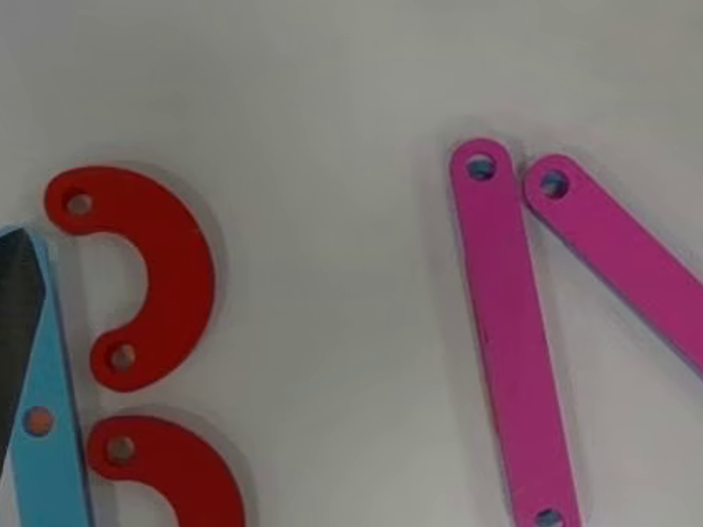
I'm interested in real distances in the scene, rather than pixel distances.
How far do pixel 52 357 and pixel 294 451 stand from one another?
8.0cm

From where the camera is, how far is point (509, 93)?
35.3cm

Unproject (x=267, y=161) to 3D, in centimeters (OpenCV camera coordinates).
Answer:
(-2.7, -3.3, 34.9)

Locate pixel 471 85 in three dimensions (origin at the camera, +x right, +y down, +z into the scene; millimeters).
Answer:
(40, -58, 353)

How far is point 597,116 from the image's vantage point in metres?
0.352

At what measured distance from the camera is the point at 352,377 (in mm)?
339

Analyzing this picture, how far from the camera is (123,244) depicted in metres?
0.344

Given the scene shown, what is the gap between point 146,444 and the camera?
0.329m

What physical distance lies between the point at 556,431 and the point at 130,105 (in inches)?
6.76

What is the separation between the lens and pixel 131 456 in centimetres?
32.9

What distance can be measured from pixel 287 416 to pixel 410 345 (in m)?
0.045

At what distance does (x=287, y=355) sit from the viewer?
340 millimetres

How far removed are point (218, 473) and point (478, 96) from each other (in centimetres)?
14.7

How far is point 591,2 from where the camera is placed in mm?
358

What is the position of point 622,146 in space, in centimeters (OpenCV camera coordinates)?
(8.9, -3.8, 35.0)

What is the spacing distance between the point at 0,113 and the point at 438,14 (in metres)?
0.147

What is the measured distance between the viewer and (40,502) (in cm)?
32.1
